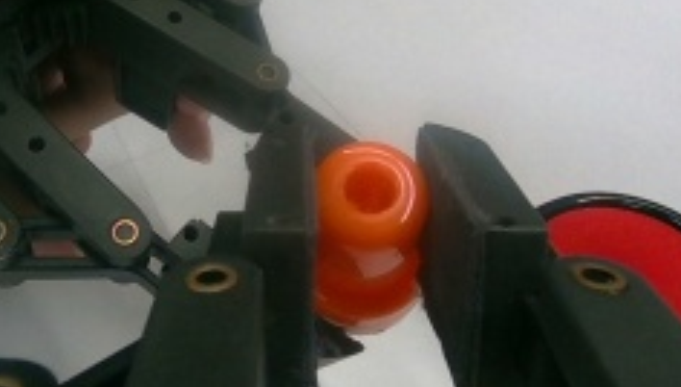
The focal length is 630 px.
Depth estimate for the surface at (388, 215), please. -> Judging by eye, the surface at (388, 215) is 9.1 cm from the camera.
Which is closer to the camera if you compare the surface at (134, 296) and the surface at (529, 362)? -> When the surface at (134, 296) and the surface at (529, 362) are compared by distance to the camera, the closer is the surface at (529, 362).
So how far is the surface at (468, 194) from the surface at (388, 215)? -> A straight line from the surface at (468, 194) to the surface at (388, 215) would be 1.7 cm long.
